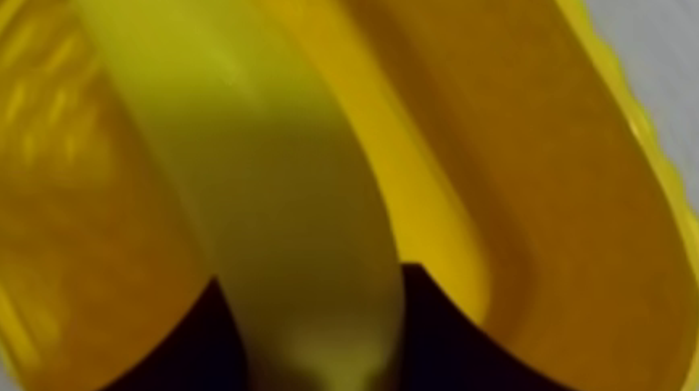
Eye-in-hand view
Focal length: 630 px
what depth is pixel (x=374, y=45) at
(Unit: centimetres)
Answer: Looks like 25.7 cm.
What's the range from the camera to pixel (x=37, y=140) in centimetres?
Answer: The camera is 20.1 cm from pixel (x=37, y=140).
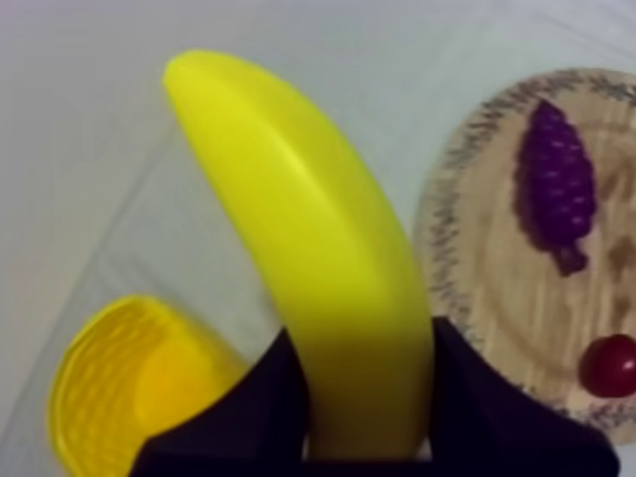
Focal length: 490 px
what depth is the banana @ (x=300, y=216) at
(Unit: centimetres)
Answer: Looks like 9.7 cm.
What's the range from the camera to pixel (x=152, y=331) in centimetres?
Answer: The camera is 42.9 cm from pixel (x=152, y=331).
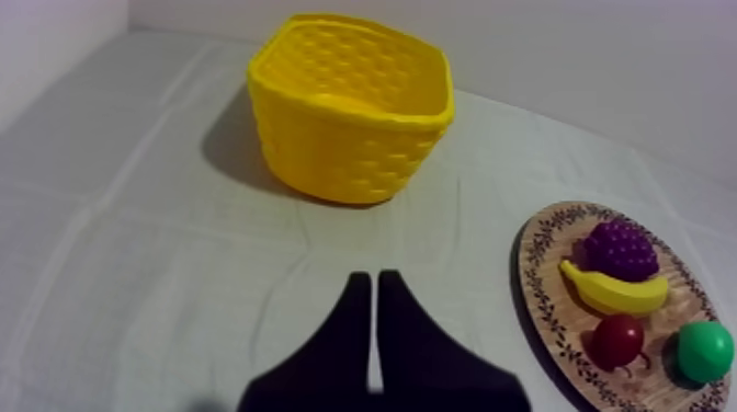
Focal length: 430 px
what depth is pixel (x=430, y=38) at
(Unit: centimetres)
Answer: Looks like 64.7 cm.
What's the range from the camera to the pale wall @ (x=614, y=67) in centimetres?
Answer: The camera is 64.5 cm from the pale wall @ (x=614, y=67).
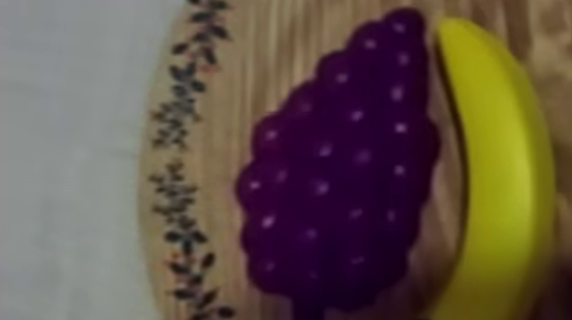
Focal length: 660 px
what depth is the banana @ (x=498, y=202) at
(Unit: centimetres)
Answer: Looks like 22.3 cm.
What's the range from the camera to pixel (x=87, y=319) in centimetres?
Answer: The camera is 32.6 cm from pixel (x=87, y=319).
